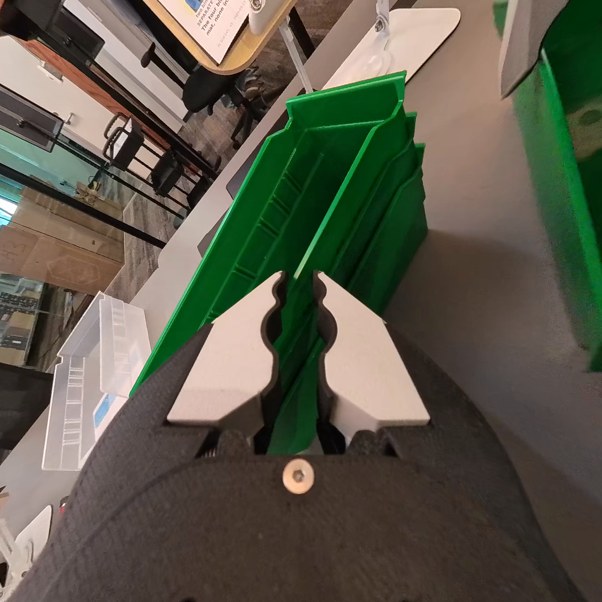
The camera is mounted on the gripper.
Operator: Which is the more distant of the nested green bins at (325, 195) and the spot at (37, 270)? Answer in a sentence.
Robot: Of the two, the nested green bins at (325, 195) and the spot at (37, 270), the farther is the spot at (37, 270).
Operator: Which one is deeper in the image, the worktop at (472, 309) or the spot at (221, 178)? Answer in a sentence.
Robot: Of the pair the spot at (221, 178) and the worktop at (472, 309), the one farther out is the spot at (221, 178).
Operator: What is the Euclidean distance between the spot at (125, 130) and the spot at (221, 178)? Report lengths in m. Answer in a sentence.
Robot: The actual distance between the spot at (125, 130) and the spot at (221, 178) is close to 1.437 meters.
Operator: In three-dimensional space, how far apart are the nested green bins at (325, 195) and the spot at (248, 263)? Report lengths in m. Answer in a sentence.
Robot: The segment joining the nested green bins at (325, 195) and the spot at (248, 263) has a length of 0.108 meters.
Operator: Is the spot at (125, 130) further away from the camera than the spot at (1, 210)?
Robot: nope
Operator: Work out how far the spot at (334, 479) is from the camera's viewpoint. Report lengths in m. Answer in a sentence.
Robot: The camera is separated from the spot at (334, 479) by 0.049 meters.
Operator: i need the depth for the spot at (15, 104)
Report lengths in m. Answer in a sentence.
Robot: The distance from the camera to the spot at (15, 104) comes out to 1.513 meters.
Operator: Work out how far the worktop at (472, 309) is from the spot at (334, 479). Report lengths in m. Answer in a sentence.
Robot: distance from the worktop at (472, 309) to the spot at (334, 479) is roughly 0.224 meters
